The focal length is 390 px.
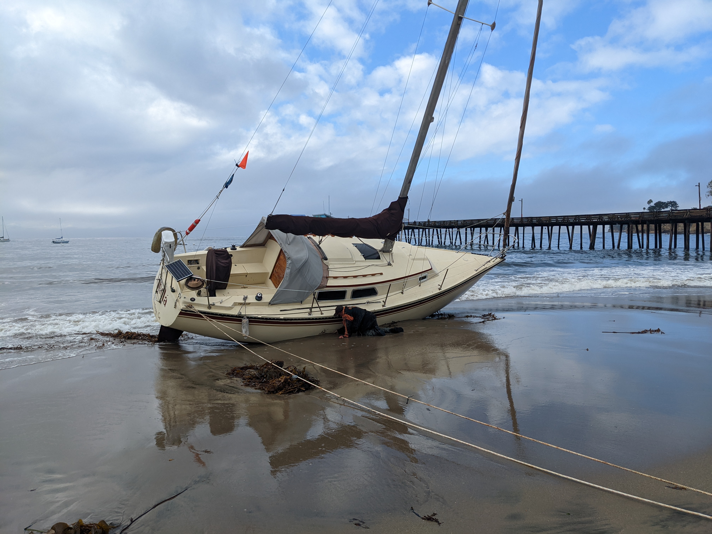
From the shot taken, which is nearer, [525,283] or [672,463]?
[672,463]

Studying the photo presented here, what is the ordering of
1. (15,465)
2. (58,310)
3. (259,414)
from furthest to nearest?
1. (58,310)
2. (259,414)
3. (15,465)

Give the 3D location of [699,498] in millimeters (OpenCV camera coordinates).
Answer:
(2994, 2016, 3387)

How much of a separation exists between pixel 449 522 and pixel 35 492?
3.78 metres

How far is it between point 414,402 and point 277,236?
592 cm

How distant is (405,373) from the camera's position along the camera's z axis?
7.09 m

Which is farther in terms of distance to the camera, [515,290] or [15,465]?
[515,290]

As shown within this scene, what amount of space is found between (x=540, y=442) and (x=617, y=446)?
823 mm

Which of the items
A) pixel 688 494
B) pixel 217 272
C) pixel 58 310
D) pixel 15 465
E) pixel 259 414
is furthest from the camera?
pixel 58 310

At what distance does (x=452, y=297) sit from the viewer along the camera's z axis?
1195 cm

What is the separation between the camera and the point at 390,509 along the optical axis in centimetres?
332

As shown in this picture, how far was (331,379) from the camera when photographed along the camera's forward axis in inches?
269

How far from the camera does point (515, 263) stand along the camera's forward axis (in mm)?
31328

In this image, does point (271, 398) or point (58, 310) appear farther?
point (58, 310)

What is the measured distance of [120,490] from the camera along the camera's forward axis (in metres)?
3.63

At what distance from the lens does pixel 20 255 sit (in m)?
47.4

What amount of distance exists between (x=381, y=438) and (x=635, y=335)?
8039mm

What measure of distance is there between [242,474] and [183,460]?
0.76 metres

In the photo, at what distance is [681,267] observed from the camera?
2516cm

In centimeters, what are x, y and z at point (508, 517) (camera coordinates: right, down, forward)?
(126, 208, 321)

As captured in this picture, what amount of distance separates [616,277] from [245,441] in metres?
23.1

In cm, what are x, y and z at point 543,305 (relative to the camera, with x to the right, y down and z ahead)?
(697, 142, 1445)

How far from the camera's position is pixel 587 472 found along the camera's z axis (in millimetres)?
3820
